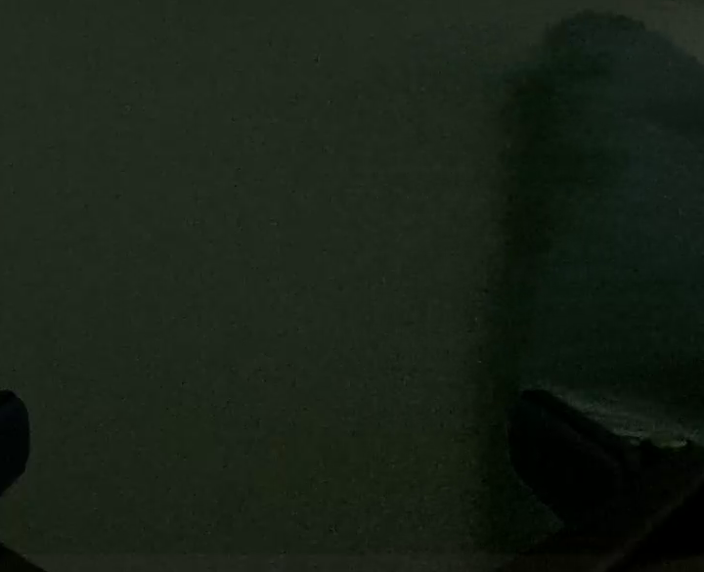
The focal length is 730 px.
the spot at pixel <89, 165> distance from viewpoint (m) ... 0.22
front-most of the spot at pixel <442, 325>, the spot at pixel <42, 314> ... spot at pixel <42, 314>
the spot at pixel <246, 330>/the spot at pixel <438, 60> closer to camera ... spot at pixel <246, 330>
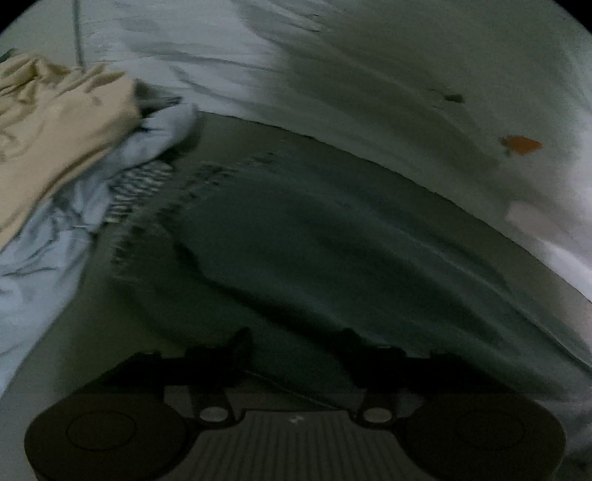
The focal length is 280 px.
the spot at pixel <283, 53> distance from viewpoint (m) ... 0.31
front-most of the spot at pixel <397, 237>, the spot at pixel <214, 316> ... spot at pixel <214, 316>
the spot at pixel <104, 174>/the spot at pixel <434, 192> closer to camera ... spot at pixel <104, 174>
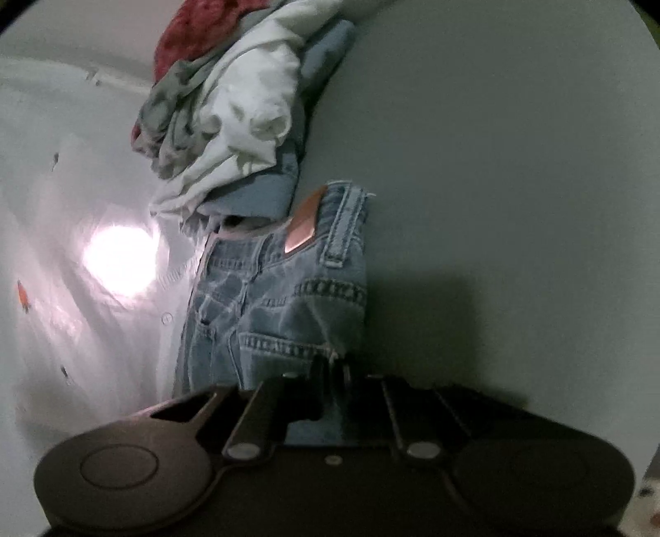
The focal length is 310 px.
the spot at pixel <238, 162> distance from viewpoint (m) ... 0.25
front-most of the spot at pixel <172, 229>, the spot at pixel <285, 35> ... spot at pixel <285, 35>
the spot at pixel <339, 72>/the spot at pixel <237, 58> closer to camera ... spot at pixel <237, 58>
